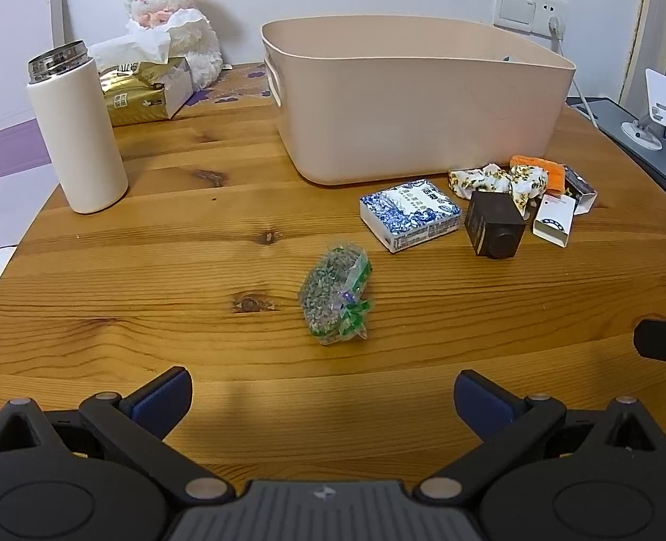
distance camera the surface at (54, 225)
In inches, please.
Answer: 12.4 in.
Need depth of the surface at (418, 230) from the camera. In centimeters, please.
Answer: 27.9 cm.
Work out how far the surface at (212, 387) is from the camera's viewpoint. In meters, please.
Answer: 0.207 m.
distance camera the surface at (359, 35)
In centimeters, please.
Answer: 41.6 cm.
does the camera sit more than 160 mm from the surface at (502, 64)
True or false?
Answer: True.
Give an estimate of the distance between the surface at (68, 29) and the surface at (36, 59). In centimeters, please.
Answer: 47.4 cm.
